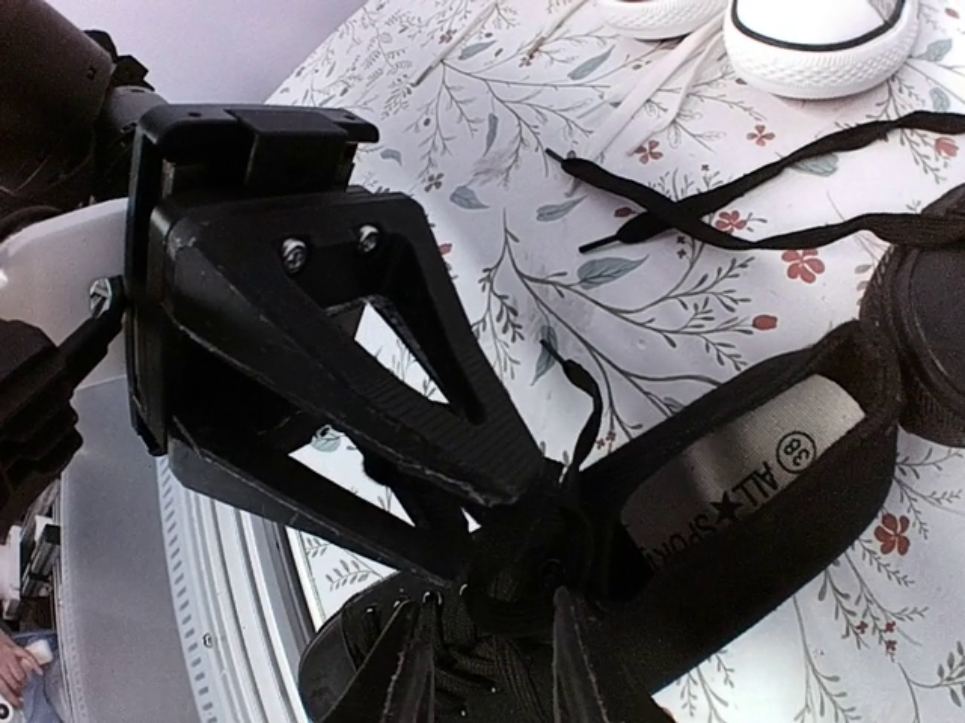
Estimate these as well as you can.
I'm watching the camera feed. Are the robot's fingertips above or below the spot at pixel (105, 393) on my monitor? below
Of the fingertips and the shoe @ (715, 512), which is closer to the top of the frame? the shoe @ (715, 512)
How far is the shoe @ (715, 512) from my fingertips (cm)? 8.8
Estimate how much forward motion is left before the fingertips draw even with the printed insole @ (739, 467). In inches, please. 2.1
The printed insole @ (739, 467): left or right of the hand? right
